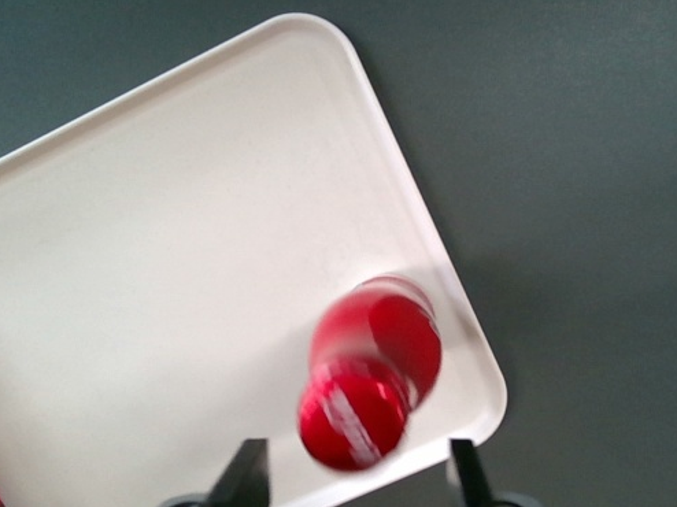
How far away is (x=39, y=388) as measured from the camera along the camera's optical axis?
12.75 inches

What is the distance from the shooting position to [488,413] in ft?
0.97

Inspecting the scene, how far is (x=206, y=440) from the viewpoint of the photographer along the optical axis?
318 millimetres

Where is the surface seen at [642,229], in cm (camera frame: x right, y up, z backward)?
(17.0, 1.4, -28.2)

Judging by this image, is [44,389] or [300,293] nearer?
[300,293]

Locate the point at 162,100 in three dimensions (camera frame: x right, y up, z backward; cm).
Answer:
(-9.6, 8.3, -30.3)

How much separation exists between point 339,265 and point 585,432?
0.18 metres

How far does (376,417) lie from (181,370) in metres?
0.20

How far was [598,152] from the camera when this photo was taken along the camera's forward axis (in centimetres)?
28.1

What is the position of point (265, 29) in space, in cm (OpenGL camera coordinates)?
(-3.8, 11.8, -29.0)

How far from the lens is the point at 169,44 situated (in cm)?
30.1

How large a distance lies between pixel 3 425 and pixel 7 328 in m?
0.06

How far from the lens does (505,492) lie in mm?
302

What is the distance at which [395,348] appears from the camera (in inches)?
7.07

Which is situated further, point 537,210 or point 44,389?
point 44,389

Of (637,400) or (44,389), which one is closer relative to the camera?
(637,400)

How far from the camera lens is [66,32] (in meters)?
0.31

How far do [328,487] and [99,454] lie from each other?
5.51 inches

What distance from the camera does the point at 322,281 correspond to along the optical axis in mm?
301

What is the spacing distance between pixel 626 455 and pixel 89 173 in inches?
13.86

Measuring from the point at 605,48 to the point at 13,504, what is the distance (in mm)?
435
